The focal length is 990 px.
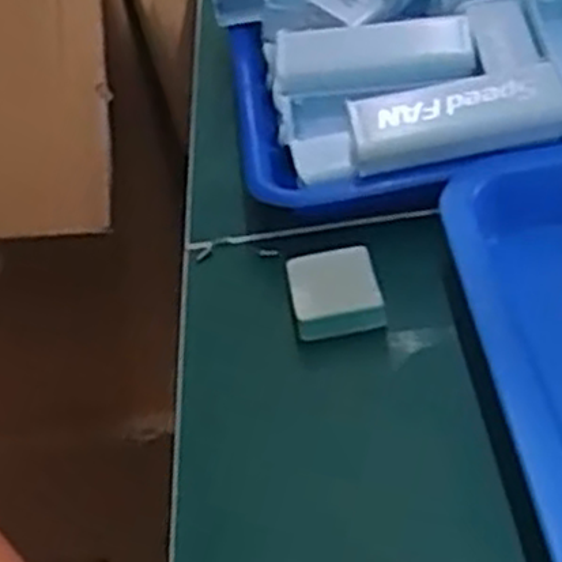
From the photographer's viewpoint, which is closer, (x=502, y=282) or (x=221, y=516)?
(x=221, y=516)

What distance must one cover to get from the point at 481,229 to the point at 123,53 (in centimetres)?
30.0

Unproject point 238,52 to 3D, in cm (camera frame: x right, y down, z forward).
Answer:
(-2.6, -14.3, 60.9)

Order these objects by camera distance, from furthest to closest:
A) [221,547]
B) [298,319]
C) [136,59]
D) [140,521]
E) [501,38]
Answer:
[140,521], [136,59], [501,38], [298,319], [221,547]

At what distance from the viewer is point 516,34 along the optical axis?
55.7 cm

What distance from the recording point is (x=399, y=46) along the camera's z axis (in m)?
0.523

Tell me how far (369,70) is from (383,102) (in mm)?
59

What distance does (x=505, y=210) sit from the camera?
1.492 ft

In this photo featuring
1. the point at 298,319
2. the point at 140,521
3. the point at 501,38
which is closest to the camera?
the point at 298,319

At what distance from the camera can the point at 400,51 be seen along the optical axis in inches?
20.49

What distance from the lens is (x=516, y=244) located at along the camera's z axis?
460 mm

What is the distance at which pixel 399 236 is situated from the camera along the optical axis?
1.572ft

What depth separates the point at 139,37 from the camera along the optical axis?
0.631 meters

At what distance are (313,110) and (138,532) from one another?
0.477 meters

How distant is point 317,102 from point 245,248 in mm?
94

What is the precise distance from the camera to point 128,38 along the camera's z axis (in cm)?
63.4

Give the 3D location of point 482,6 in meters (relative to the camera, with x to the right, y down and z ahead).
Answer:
(0.112, -0.152, 0.537)

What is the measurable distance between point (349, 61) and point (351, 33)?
17 mm

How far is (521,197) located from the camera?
17.83 inches

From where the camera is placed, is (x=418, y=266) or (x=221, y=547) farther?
(x=418, y=266)

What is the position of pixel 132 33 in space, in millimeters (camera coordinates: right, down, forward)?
(-96, -159, 628)
